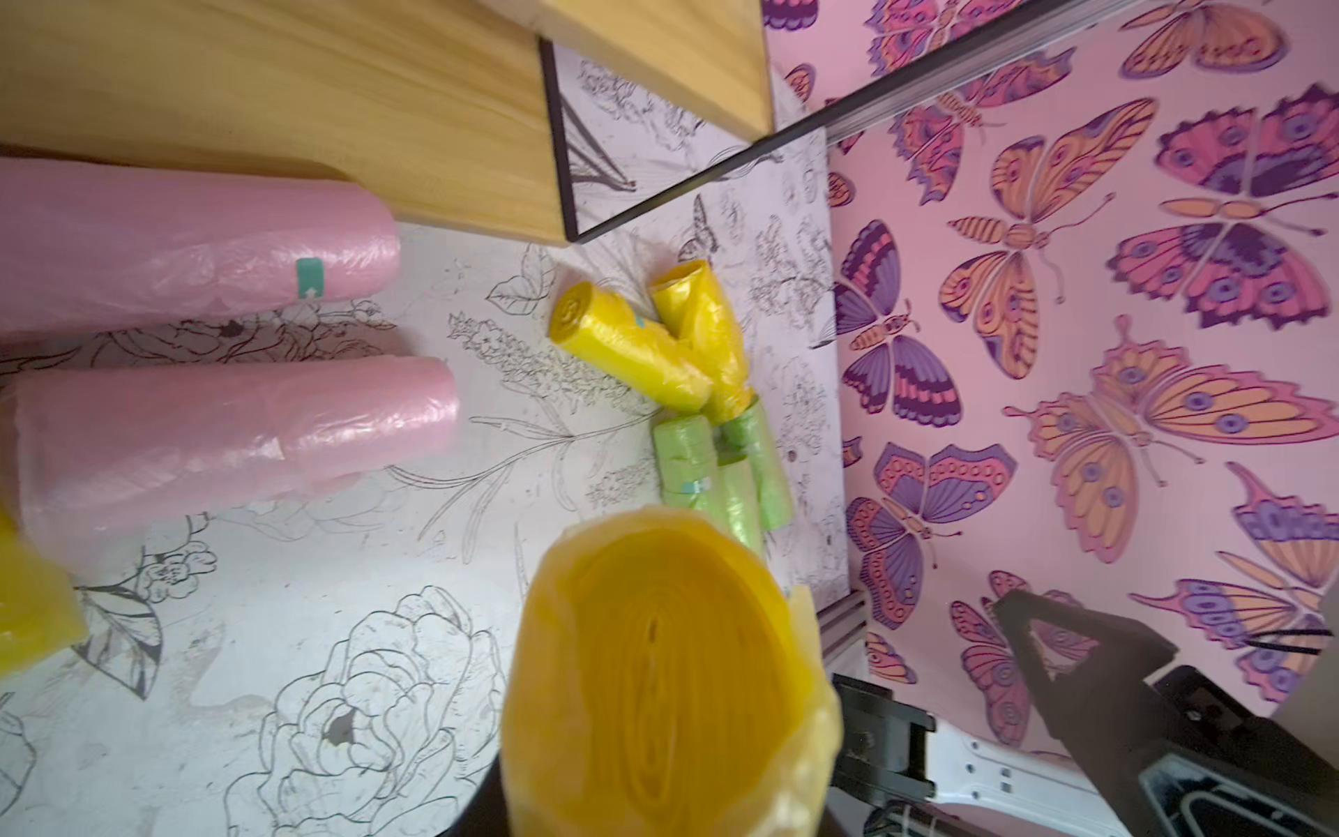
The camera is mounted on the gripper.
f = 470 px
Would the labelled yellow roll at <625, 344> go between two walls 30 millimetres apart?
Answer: No
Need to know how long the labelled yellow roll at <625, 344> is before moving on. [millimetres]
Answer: Around 142 millimetres, longest side.
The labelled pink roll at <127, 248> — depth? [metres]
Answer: It's about 0.165 metres away.
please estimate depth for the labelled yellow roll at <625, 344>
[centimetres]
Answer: The camera is 34.0 centimetres from the labelled yellow roll at <625, 344>.
